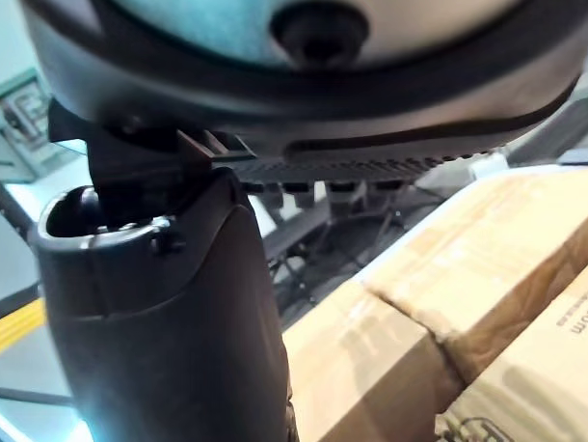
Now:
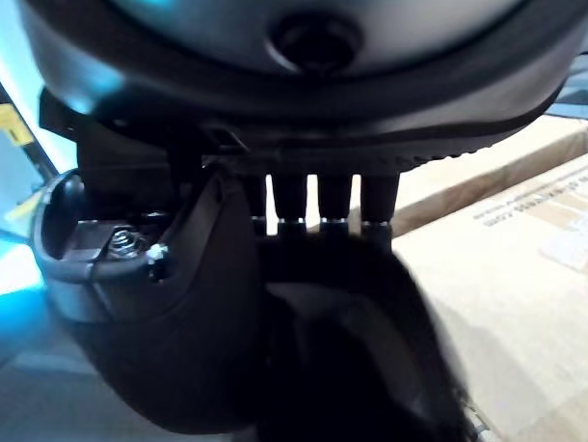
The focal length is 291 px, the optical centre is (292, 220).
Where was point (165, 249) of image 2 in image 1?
moved
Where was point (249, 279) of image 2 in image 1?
moved
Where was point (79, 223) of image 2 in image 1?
moved
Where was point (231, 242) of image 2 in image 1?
moved
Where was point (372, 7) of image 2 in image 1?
moved
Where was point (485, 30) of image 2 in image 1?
on the gripper
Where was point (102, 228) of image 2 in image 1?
moved
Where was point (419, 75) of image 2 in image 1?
on the gripper
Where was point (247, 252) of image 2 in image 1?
moved
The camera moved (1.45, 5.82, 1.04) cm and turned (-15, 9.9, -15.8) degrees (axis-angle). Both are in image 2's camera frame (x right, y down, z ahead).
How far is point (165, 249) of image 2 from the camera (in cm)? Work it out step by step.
Match in image 1: it moved, so can't triangulate
Depth: about 5.2 cm
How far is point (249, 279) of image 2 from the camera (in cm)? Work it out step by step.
Match in image 1: it moved, so can't triangulate
Depth: about 7.4 cm
